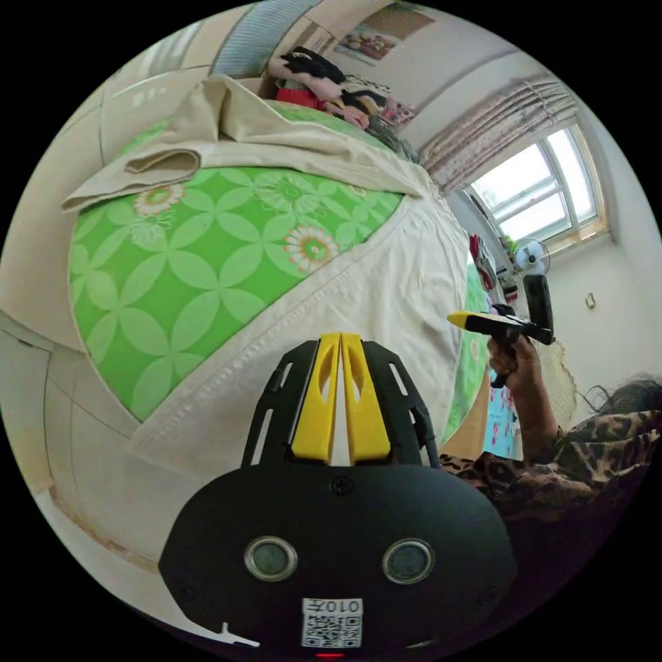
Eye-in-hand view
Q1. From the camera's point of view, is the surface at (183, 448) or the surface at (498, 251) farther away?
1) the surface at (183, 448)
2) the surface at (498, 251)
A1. 2

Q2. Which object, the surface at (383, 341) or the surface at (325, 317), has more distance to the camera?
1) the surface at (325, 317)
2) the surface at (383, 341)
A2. 2

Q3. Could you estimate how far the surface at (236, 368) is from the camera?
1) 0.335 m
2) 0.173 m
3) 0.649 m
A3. 2

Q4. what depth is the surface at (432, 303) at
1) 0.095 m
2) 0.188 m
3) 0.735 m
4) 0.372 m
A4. 4

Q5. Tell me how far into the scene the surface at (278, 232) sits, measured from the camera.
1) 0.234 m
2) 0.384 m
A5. 1

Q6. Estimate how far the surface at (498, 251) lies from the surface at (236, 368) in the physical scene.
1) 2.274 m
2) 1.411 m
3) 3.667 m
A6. 3

